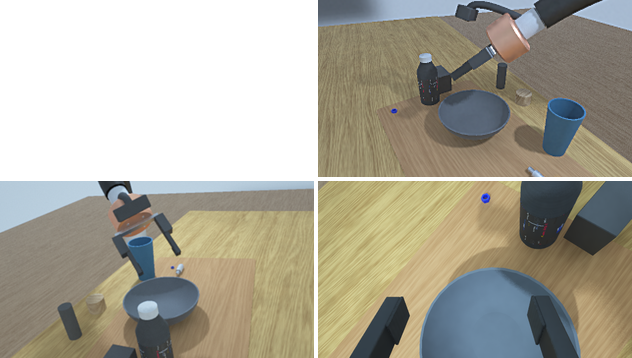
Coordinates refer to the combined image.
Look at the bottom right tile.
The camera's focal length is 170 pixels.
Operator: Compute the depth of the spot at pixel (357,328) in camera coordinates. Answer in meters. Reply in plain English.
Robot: The estimated depth of the spot at pixel (357,328) from the camera is 0.281 m.
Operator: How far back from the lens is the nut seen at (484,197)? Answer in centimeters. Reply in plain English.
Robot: In camera coordinates, the nut seen at (484,197) has a depth of 28.4 cm.
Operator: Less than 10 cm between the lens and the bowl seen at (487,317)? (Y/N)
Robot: N
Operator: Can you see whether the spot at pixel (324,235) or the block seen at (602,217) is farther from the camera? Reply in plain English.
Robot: Between the spot at pixel (324,235) and the block seen at (602,217), the greater distance from the camera belongs to the spot at pixel (324,235).
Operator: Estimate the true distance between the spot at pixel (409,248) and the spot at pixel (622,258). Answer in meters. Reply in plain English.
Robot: The distance separating the spot at pixel (409,248) and the spot at pixel (622,258) is roughly 0.313 m.
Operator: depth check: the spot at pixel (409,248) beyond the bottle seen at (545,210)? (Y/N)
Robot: Y
